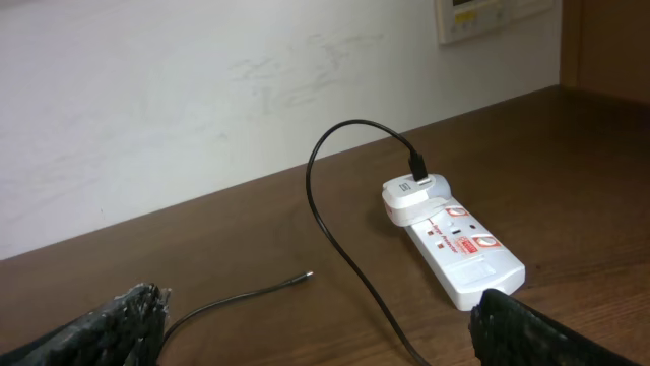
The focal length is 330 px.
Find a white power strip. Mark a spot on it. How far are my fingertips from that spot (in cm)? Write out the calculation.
Where the fingertips would meet: pixel (321, 303), depth ≈ 9.5 cm
White power strip: pixel (474, 265), depth ≈ 28.5 cm
Ahead = object depth − fingertip depth = 28.5 − 9.5 = 19.0 cm
Right of the fingertips ≈ 13.3 cm
Down from the fingertips ≈ 3.8 cm
Total distance = √(ahead² + right² + down²) = √(19.0² + 13.3² + 3.8²) = 23.5 cm
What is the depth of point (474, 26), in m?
0.571
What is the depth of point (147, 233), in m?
0.555
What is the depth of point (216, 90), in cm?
55.5
